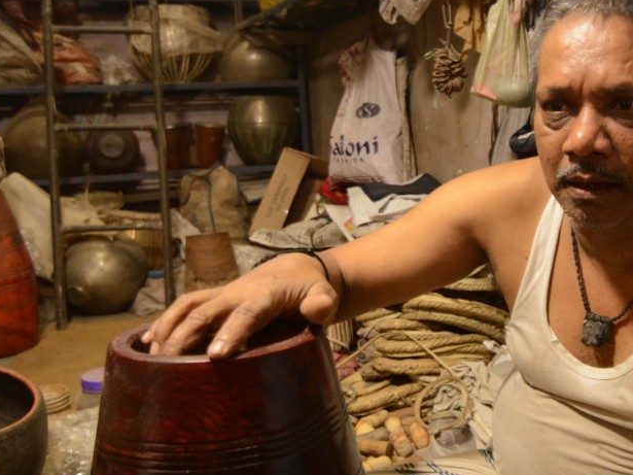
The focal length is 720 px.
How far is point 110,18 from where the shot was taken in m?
6.26

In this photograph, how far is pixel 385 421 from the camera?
2.74 metres

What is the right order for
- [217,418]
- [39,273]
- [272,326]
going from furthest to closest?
[39,273] → [272,326] → [217,418]

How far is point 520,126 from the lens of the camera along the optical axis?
8.67 ft

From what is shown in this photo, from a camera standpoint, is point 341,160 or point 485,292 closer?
point 485,292

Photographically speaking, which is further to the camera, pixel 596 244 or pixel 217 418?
pixel 596 244

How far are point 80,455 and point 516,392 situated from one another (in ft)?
5.40

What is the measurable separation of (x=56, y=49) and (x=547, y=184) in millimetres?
5151

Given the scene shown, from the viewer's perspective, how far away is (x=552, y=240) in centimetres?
143

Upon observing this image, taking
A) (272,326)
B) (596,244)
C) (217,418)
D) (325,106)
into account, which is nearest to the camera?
(217,418)

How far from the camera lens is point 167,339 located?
3.36 ft

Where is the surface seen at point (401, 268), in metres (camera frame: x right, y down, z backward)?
(0.19, 0.07, -1.56)

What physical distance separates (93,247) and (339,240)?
1964mm

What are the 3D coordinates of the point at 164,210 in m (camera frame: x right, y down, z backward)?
(-1.03, -0.18, -4.95)

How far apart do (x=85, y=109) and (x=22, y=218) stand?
1464mm

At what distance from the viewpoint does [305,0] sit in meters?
4.46

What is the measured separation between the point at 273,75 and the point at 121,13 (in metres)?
1.44

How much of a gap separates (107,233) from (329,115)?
196cm

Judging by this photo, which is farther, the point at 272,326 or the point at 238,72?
the point at 238,72

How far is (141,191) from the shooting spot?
6.26m

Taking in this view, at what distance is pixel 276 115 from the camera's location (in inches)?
233

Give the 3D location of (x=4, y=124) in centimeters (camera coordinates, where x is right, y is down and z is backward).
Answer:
(-257, -94, -608)

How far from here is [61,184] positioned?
18.8ft
